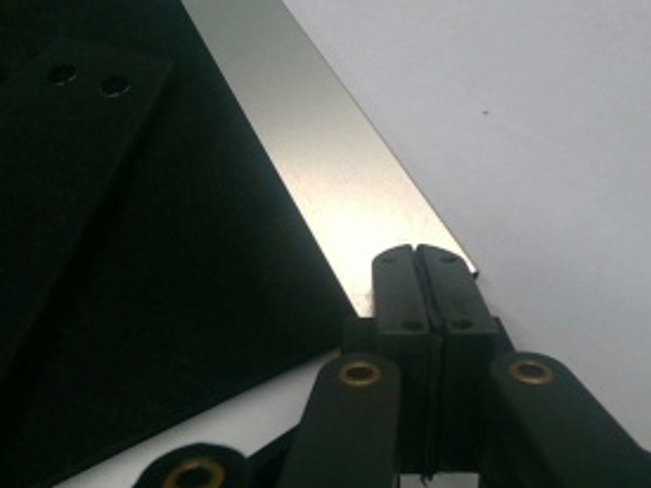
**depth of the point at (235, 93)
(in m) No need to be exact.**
0.14 meters.

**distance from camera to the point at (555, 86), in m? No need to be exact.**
0.15 meters.

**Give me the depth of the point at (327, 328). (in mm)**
93 millimeters.

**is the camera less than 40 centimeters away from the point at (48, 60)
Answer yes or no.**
Yes.

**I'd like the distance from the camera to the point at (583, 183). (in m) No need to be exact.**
0.13 meters.

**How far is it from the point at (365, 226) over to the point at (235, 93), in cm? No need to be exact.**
6 centimeters.

